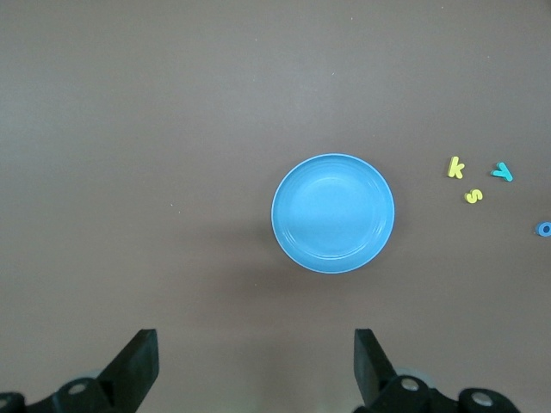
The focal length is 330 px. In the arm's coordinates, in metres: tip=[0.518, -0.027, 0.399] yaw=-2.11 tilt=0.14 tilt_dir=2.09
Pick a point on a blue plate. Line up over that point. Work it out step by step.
Blue plate: pixel (333, 213)
Where the gripper would land: (288, 197)
Error right in the image ≈ 0.075 m
Error up in the image ≈ -0.028 m
Image right, in the arm's axes = (cos(yaw), sin(yaw)) = (cos(-2.11), sin(-2.11)) = (-0.513, -0.858)
Image up, in the arm's axes = (-sin(yaw), cos(yaw)) = (0.858, -0.513)
Move = error right × image right + error up × image up = 0.075 × (-0.513, -0.858) + (-0.028) × (0.858, -0.513) = (-0.062, -0.050) m
Goal = tip + move = (0.518, -0.027) + (-0.062, -0.050) = (0.456, -0.077) m
Distance to move = √((-0.062)² + (-0.050)²) = 0.080 m
Lined up before the move (within 0.02 m)? 0.080 ≥ 0.02, so no
